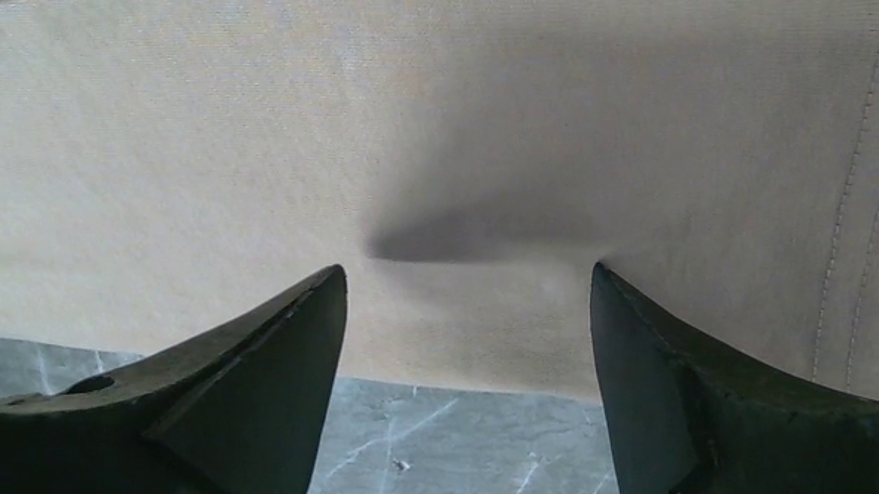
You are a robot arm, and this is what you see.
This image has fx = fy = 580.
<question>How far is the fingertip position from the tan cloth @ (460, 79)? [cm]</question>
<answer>5.2</answer>
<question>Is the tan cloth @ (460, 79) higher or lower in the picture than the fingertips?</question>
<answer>higher</answer>
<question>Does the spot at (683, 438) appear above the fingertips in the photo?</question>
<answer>no</answer>
